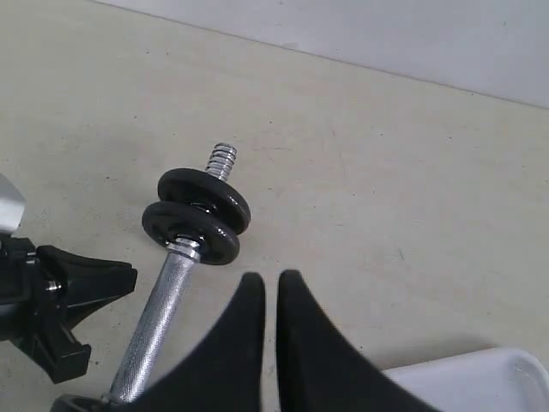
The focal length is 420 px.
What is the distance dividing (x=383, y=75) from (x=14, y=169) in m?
0.434

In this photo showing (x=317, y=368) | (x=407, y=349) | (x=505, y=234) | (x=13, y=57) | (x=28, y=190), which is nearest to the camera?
(x=317, y=368)

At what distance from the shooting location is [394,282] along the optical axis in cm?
40.5

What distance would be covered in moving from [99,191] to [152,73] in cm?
16.1

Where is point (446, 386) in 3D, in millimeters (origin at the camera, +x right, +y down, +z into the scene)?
(150, 171, 368)

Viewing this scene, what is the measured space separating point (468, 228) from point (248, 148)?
24.2 centimetres

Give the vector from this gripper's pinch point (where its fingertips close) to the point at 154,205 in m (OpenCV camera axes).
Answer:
(-0.099, -0.017, 0.236)

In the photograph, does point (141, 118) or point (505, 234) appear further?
point (141, 118)

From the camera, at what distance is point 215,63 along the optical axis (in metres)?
0.519

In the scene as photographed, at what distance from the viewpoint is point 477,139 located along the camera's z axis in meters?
0.461

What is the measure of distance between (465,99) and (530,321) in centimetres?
24.0

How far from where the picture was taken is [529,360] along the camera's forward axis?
365mm

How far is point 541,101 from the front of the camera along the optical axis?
46.8 cm

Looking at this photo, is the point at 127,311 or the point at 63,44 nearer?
the point at 127,311

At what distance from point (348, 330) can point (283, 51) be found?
33.1 centimetres

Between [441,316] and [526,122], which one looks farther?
[526,122]

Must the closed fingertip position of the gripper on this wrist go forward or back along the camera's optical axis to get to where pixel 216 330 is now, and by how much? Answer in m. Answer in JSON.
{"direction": "back", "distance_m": 0.035}

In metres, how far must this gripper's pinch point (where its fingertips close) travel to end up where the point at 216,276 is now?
0.305

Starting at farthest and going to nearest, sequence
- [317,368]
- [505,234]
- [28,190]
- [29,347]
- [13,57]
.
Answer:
[13,57]
[28,190]
[505,234]
[29,347]
[317,368]

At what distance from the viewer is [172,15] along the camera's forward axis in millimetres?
539

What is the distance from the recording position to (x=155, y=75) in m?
0.516

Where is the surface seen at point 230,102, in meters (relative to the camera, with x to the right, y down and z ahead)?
(-0.050, -0.100, 0.496)

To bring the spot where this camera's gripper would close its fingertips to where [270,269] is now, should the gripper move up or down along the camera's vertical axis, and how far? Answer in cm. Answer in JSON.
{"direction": "down", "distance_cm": 4.9}

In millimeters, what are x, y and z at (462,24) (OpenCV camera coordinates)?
(182, -157, 410)

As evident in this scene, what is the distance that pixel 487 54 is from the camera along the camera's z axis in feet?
1.423

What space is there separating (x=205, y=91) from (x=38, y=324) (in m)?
0.315

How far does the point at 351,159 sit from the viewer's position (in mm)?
459
